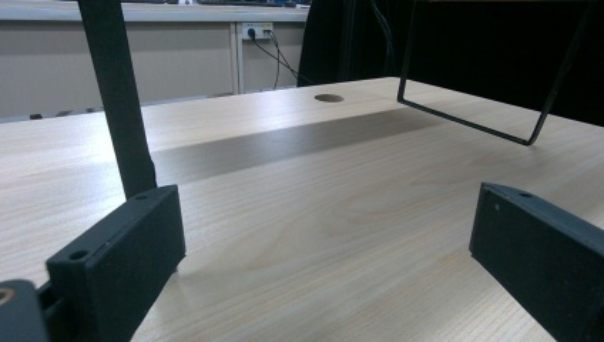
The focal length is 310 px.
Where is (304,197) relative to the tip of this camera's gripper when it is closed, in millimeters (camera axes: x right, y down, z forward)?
(-8, 9, 88)

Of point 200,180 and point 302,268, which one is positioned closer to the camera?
point 302,268

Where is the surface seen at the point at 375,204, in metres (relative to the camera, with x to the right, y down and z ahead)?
(0.047, 0.021, 0.197)

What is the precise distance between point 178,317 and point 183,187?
10.2 centimetres

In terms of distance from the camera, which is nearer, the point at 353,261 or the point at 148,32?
the point at 353,261

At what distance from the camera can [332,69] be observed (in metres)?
1.46

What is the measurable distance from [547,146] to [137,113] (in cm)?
34.9

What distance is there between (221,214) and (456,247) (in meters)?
0.13

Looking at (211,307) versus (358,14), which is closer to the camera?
(211,307)

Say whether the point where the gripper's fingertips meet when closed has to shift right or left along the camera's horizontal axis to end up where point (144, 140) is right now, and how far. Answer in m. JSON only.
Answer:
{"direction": "left", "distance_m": 0.069}

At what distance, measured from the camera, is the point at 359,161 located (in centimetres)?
24.9

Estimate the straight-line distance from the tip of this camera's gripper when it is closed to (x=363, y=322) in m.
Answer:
0.06

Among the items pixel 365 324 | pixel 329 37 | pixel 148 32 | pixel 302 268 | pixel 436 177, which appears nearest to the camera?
pixel 365 324

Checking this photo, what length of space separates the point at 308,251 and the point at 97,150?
20.6 centimetres

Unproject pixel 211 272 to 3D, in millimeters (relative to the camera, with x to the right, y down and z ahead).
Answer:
(-42, 47, 143)

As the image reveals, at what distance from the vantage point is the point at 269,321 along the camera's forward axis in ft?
0.40

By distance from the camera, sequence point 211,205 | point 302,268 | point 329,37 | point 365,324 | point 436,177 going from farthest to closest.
1. point 329,37
2. point 436,177
3. point 211,205
4. point 302,268
5. point 365,324

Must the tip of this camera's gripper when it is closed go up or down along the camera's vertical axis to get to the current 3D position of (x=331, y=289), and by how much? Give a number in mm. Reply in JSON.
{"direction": "down", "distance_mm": 45}

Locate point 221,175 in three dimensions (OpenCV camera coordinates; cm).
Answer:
(-5.7, 0.3, 22.1)

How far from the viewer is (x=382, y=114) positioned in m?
0.36

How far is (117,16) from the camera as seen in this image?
0.324 feet

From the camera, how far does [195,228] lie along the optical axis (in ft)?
0.56

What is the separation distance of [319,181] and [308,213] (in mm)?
39

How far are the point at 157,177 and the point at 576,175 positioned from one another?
0.32 meters

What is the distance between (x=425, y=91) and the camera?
1.537ft

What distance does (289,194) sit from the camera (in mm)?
203

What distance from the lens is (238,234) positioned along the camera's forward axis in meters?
0.17
